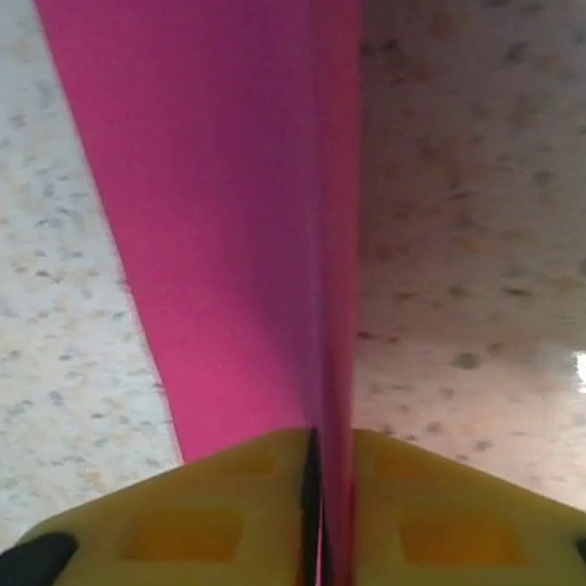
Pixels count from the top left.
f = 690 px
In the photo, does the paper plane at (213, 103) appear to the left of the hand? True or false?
true
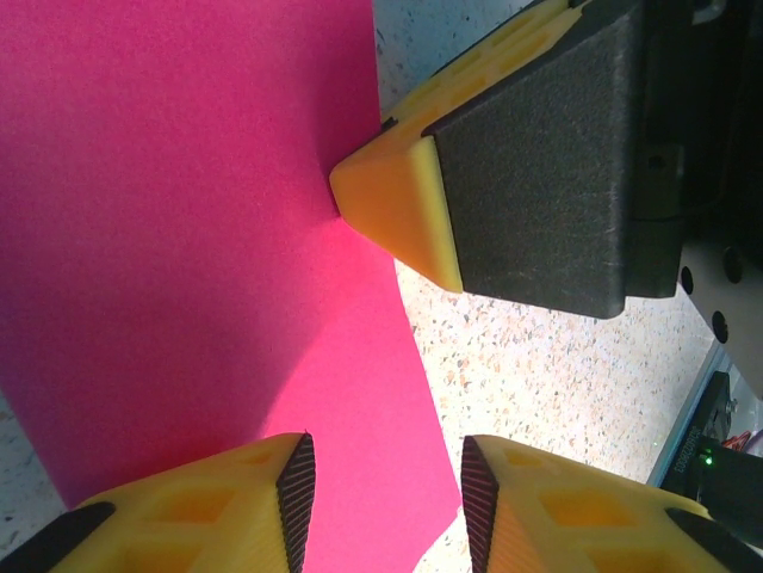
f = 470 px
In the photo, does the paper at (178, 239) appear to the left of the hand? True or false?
true
